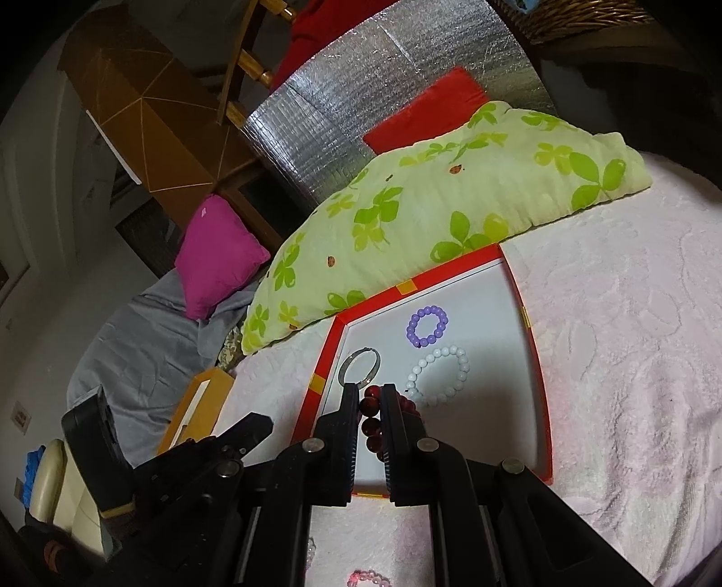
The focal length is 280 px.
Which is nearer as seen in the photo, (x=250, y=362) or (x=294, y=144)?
(x=250, y=362)

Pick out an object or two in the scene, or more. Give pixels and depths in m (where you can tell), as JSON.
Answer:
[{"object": "tray", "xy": [539, 384], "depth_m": 0.185}, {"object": "dark red bead bracelet", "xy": [372, 426]}]

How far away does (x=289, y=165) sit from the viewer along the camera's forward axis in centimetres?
92.5

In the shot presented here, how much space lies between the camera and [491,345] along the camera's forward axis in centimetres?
24.6

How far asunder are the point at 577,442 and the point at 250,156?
127.1 cm

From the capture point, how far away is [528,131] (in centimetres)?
32.3

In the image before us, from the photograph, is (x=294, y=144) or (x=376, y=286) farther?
(x=294, y=144)

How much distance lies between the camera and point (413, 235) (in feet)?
1.254

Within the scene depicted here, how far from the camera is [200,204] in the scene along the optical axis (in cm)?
89.2

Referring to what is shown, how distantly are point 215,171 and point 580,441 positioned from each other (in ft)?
3.825

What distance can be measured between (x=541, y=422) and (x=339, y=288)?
36.6 centimetres

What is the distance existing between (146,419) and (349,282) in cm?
72.0

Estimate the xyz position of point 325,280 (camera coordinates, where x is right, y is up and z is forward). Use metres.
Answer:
(-0.070, 0.067, 0.475)

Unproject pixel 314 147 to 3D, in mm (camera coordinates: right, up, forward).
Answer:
(-187, 620, 859)

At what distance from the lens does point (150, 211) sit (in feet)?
10.834

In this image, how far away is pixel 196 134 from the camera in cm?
75.6

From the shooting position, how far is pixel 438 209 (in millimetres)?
353

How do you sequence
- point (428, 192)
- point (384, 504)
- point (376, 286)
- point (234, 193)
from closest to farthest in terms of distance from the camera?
point (384, 504)
point (428, 192)
point (376, 286)
point (234, 193)
